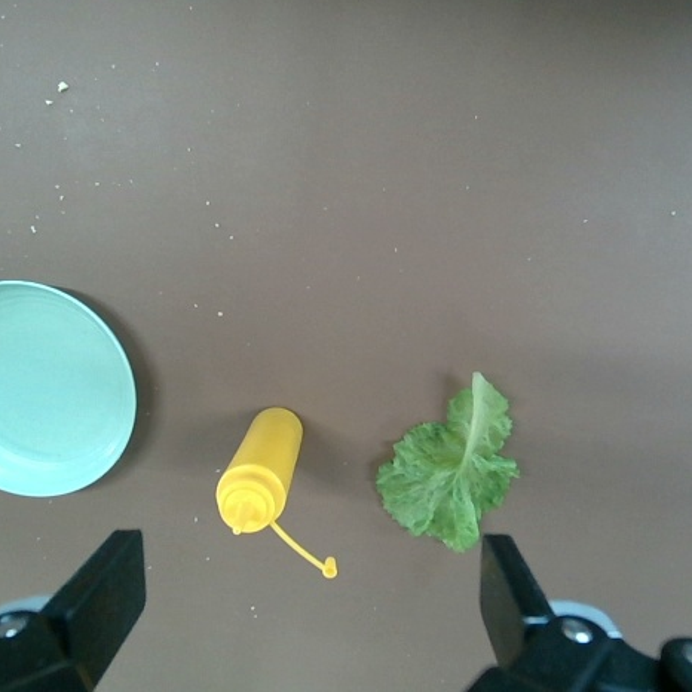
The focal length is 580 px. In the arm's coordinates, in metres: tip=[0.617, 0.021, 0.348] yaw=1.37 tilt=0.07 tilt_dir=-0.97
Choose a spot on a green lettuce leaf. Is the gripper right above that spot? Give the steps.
Green lettuce leaf: pixel (449, 475)
Going straight down, the gripper lands at: (358, 341)
Offset right in the image ≈ 0.078 m
Offset up in the image ≈ -0.118 m
Image right, in the arm's axes = (cos(yaw), sin(yaw)) = (cos(1.37), sin(1.37)) = (0.199, 0.980)
Image up, in the arm's axes = (-sin(yaw), cos(yaw)) = (-0.980, 0.199)
Move = offset right × image right + offset up × image up = 0.078 × (0.199, 0.980) + (-0.118) × (-0.980, 0.199) = (0.131, 0.053) m
Goal = tip + move = (0.617, 0.021) + (0.131, 0.053) = (0.748, 0.074) m
Distance to move = √(0.131² + 0.053²) = 0.141 m
Lined up (within 0.02 m)? 0.141 ≥ 0.02, so no
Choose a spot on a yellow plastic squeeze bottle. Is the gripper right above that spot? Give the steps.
Yellow plastic squeeze bottle: pixel (257, 477)
Going straight down, the gripper lands at: (358, 341)
Offset right in the image ≈ -0.064 m
Offset up in the image ≈ -0.068 m
Image right, in the arm's axes = (cos(yaw), sin(yaw)) = (cos(1.37), sin(1.37)) = (0.199, 0.980)
Image up, in the arm's axes = (-sin(yaw), cos(yaw)) = (-0.980, 0.199)
Move = offset right × image right + offset up × image up = -0.064 × (0.199, 0.980) + (-0.068) × (-0.980, 0.199) = (0.054, -0.076) m
Goal = tip + move = (0.617, 0.021) + (0.054, -0.076) = (0.671, -0.055) m
Distance to move = √(0.054² + (-0.076)²) = 0.093 m
Lined up (within 0.02 m)? 0.093 ≥ 0.02, so no
